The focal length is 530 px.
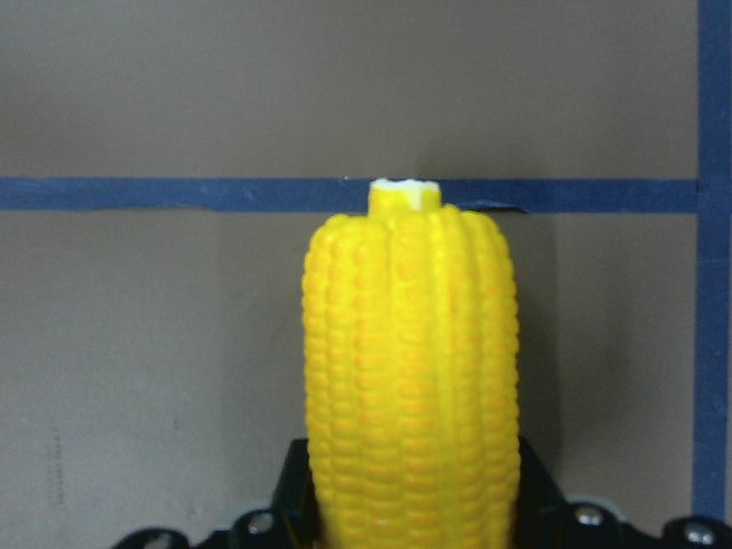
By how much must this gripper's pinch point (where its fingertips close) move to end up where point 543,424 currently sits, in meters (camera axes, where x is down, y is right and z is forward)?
(-0.015, 0.039, -0.008)

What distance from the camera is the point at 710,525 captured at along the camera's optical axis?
0.102 metres

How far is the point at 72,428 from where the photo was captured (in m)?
0.155

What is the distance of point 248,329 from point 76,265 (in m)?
0.053

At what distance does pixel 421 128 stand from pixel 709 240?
87 mm

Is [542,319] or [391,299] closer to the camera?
[391,299]

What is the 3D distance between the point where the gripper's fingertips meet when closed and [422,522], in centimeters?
5.2

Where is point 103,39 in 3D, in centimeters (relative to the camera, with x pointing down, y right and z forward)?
(-6.7, -7.5, 15.0)

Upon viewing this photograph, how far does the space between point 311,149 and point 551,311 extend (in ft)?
0.270

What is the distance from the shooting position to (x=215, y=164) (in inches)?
5.94

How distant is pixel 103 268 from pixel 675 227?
163 millimetres

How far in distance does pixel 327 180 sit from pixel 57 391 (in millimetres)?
100

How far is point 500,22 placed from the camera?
148 mm

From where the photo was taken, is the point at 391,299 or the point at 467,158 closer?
the point at 391,299

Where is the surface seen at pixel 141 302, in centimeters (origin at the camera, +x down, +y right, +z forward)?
(0.8, -6.5, 15.3)

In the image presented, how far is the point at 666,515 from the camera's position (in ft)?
0.505

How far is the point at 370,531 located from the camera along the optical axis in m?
0.111

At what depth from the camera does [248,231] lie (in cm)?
15.2

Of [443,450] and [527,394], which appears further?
[527,394]

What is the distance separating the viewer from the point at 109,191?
0.152 metres

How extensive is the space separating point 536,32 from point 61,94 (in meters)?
0.136

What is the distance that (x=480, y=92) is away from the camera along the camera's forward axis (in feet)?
0.489

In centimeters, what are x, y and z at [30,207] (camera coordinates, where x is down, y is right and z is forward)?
(-2.0, -9.7, 15.2)

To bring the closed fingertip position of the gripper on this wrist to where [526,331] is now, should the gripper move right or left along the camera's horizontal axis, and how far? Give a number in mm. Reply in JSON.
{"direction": "right", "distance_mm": 33}
